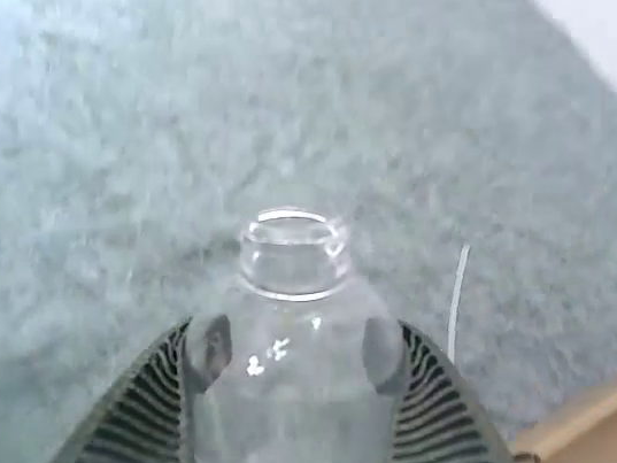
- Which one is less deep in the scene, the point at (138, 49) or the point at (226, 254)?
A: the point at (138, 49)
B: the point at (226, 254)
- B
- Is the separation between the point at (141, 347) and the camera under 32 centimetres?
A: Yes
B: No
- A
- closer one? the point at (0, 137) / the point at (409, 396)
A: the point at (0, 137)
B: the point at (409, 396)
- B
